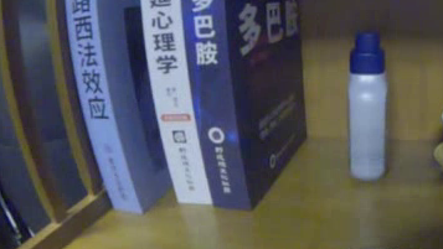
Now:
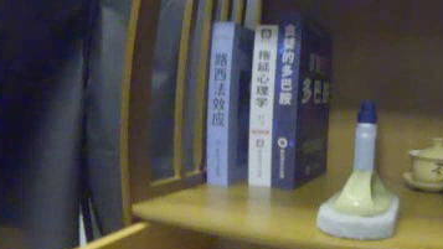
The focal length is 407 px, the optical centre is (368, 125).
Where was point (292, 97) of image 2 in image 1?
[218, 49]
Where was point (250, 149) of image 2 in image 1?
[165, 145]
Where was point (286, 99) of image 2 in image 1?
[208, 55]
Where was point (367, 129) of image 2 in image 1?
[370, 85]
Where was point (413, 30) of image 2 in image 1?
out of view
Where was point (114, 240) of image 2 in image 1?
out of view
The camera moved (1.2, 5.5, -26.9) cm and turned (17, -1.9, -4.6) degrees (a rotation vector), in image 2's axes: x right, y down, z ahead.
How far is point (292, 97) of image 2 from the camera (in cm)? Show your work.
In image 1: (218, 49)
Lens distortion: too large to triangulate
Estimated depth ≈ 53.5 cm
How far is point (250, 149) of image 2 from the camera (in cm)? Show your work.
In image 1: (165, 145)
Lens distortion: too large to triangulate
Estimated depth ≈ 54.6 cm
